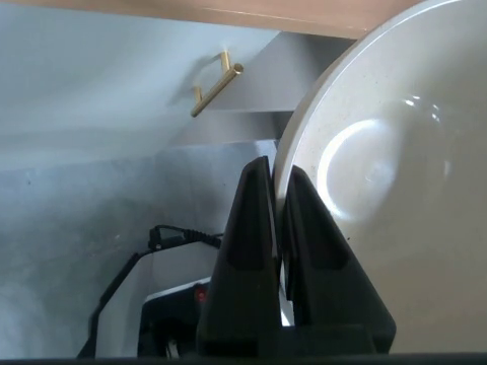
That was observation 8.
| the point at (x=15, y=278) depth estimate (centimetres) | 79.0 |
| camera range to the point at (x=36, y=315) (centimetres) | 80.8 |
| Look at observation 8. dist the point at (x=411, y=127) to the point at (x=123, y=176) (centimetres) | 84.5 |
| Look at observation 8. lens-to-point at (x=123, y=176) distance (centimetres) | 89.7 |
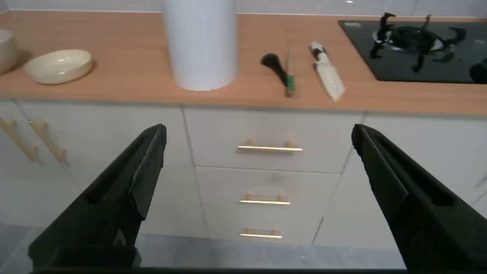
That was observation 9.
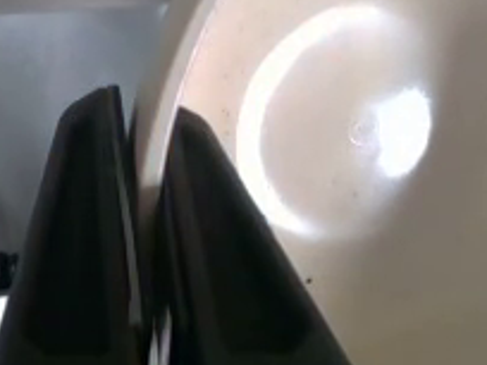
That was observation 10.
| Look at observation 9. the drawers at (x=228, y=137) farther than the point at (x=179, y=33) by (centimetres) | 13.9 |
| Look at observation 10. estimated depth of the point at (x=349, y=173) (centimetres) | 16.7 |
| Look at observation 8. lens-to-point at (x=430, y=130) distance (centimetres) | 15.5 |
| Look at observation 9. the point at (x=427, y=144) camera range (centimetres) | 54.8 |
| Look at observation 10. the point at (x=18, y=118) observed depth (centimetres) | 79.7 |
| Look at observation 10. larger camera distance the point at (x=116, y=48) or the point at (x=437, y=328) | point at (x=116, y=48) |
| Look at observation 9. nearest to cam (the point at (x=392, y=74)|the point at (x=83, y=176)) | point at (x=392, y=74) |
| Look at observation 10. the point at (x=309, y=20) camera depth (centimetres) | 14.9 |
